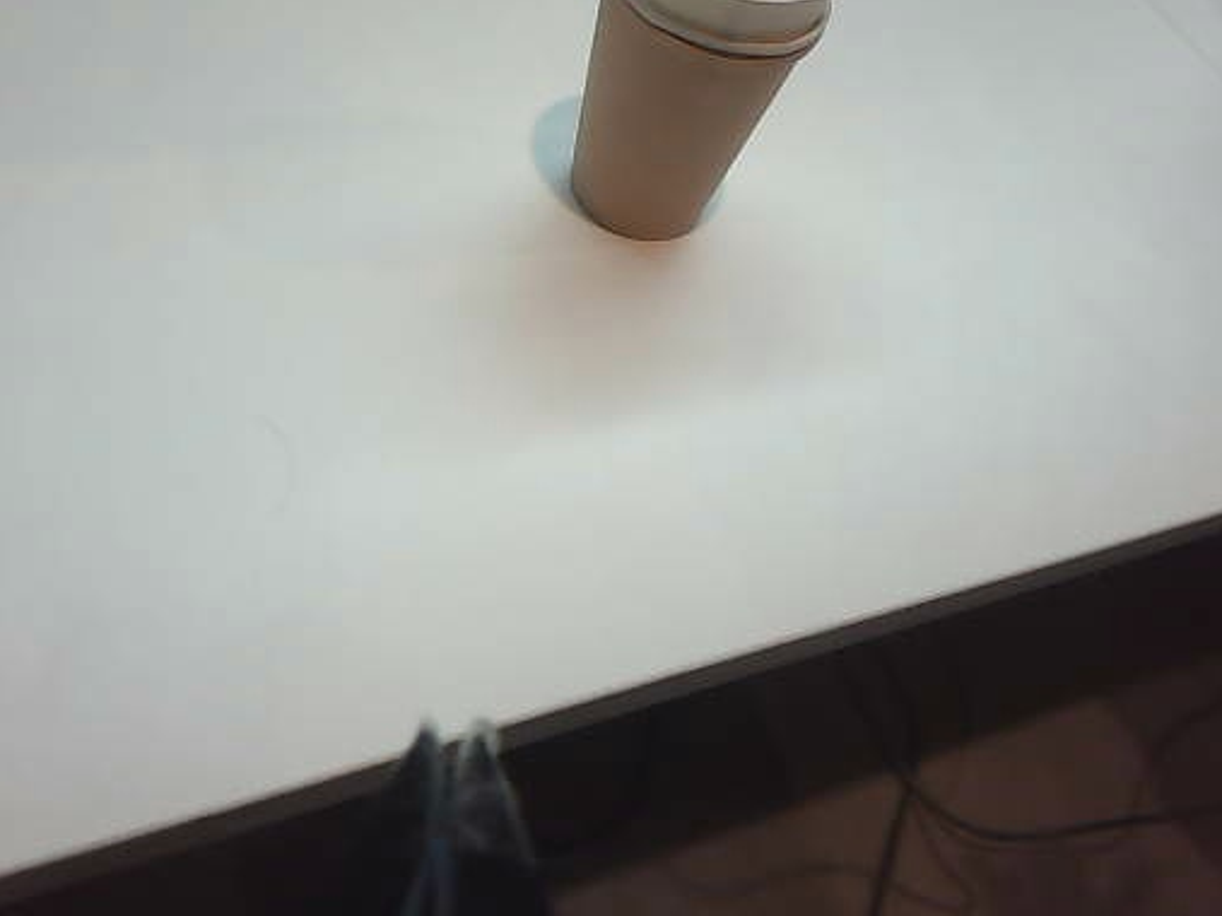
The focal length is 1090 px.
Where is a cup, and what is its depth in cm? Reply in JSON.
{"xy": [666, 61], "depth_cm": 33.4}
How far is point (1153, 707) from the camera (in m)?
0.98
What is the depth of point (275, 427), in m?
0.33
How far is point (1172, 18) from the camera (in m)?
0.59
